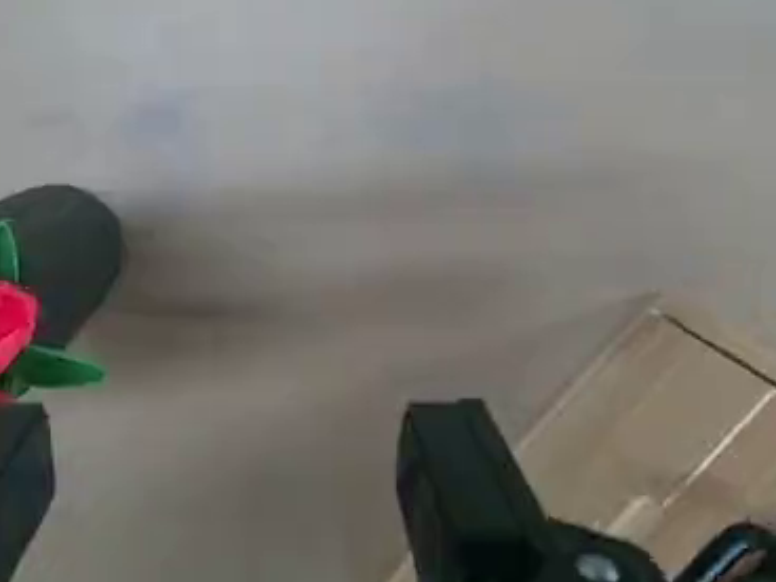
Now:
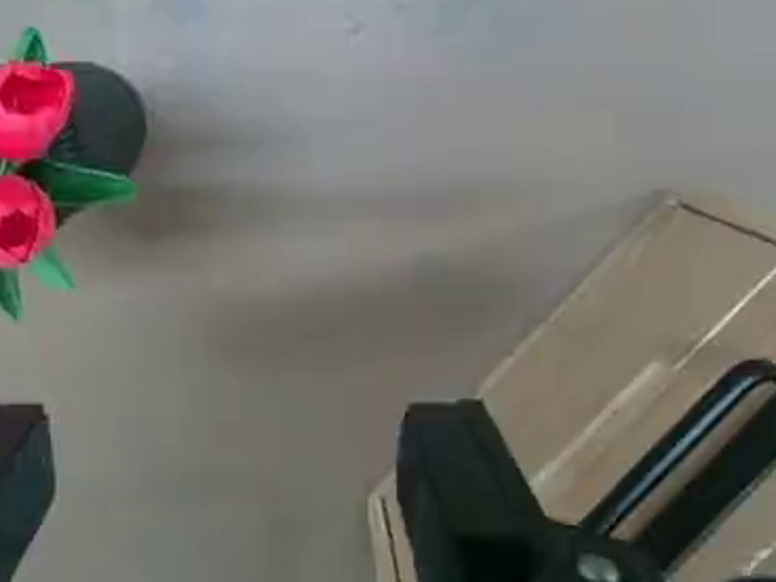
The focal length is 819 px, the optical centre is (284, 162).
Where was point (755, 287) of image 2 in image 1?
[740, 422]
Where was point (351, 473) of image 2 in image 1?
out of view
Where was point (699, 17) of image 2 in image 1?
[674, 123]
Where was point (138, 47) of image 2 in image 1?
[113, 165]
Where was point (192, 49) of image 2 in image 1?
[168, 166]
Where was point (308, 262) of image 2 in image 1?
[291, 376]
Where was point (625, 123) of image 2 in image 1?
[605, 229]
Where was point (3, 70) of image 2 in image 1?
out of view
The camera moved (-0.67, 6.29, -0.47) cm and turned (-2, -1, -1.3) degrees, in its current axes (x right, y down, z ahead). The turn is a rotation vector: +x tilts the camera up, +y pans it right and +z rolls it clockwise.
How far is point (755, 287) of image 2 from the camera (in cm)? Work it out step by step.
Match in image 1: (740, 422)
Lens distortion: small
With the camera's turn undone = (740, 422) rotated by (2, 1, 1.3) degrees = (748, 404)
Shift in y = 404 - 287 = 117 px
Pixels from centre = 404 - 162 = 242 px
Depth = (focal length · move down - pixels from centre · move ahead) / shift = (819 · 6.29 - 242 · (-0.47)) / 117 = (5151.51 - (-113.74)) / 117 = 5265.25 / 117 = 45.0 cm
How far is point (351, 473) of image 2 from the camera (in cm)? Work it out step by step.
Match in image 1: out of view, so can't triangulate
Estimated depth ≈ 63.3 cm
